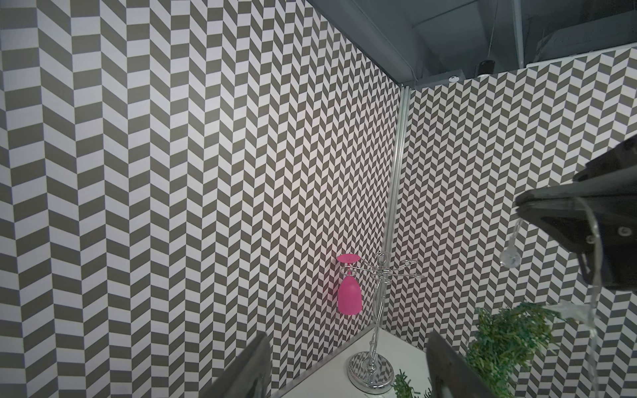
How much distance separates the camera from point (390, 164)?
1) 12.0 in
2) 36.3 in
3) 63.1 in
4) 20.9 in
2
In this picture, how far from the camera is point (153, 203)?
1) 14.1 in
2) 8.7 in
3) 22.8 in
1
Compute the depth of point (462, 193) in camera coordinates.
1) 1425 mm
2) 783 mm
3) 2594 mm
2
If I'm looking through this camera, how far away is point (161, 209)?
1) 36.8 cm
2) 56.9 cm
1
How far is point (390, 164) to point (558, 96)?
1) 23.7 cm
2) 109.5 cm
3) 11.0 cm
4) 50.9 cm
4
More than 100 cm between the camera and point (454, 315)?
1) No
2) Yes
1
